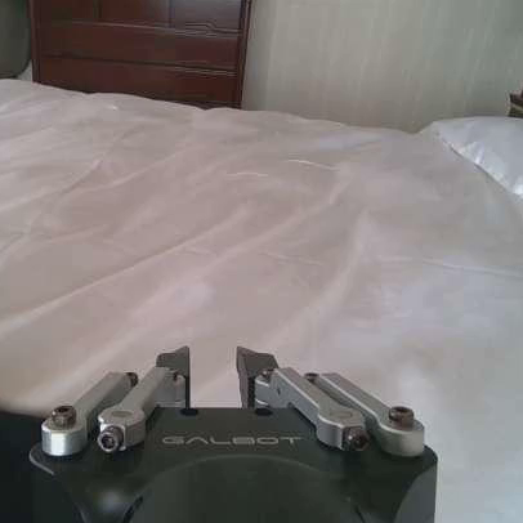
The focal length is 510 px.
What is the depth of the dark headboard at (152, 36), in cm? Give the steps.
Physical size ~ 110.9 cm
Edge pixels: (33, 26), (244, 45)
Size in pixels = sqrt((244 - 33)**2 + (45 - 26)**2) = 212 px
Distance = focal length * physical size / size in pixels = 510 * 110.9 / 212 = 266.8 cm
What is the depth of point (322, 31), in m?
2.872
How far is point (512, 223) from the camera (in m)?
0.682
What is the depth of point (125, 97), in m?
1.191
